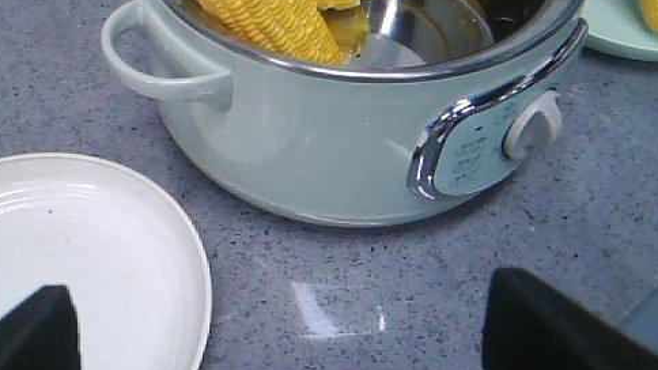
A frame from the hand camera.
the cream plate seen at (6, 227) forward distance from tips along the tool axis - 0.24 m
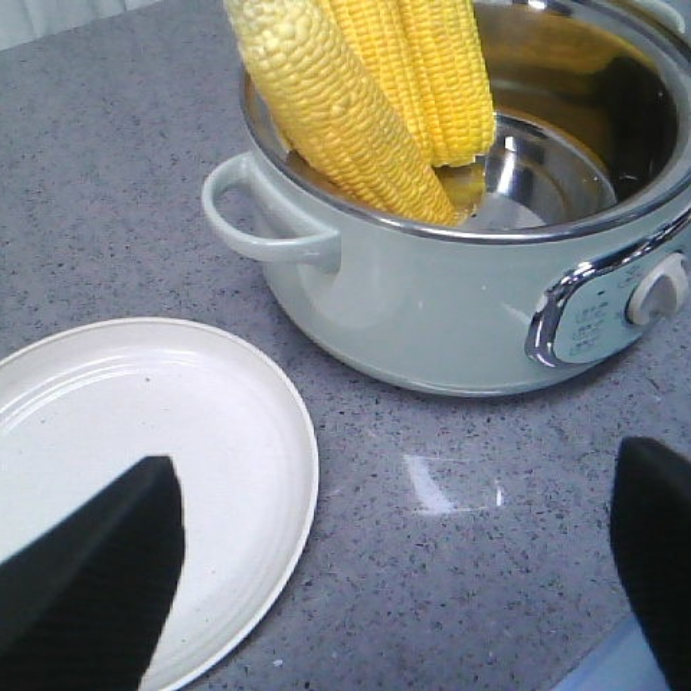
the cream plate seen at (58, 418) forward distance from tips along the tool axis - 0.23 m
